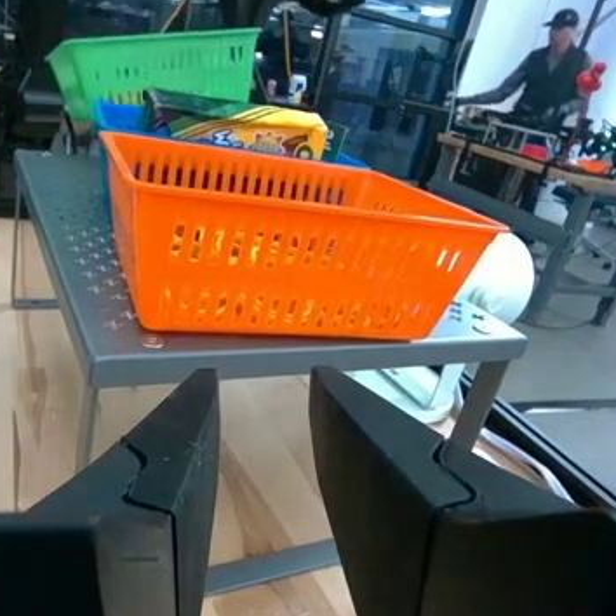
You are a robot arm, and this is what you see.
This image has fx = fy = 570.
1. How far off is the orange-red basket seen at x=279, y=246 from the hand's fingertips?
106 mm
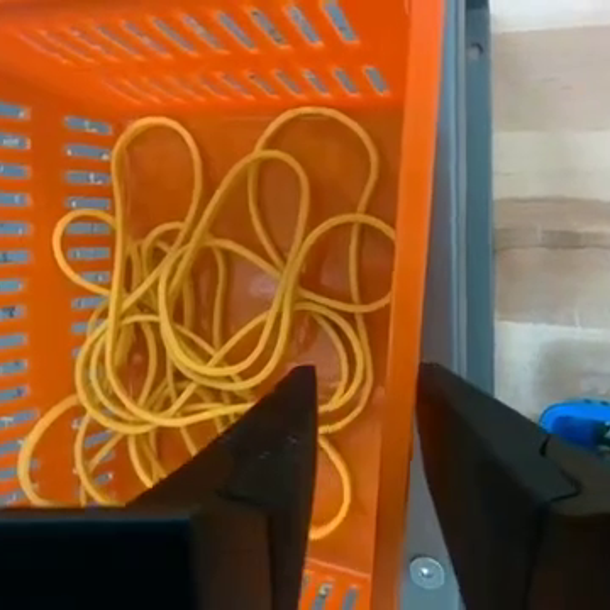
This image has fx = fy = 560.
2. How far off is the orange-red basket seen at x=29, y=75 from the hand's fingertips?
138 mm
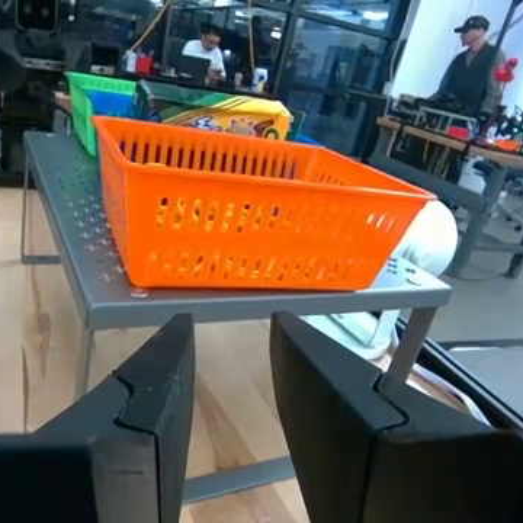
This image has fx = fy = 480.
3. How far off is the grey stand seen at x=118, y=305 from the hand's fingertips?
96 mm
